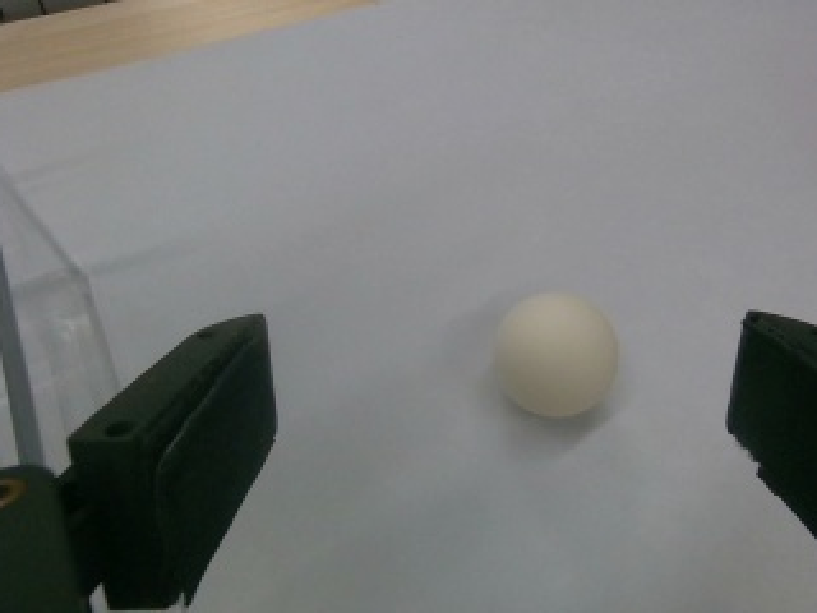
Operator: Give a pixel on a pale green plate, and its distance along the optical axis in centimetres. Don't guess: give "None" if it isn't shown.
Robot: None
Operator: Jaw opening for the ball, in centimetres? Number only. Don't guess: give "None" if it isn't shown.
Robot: 3.8
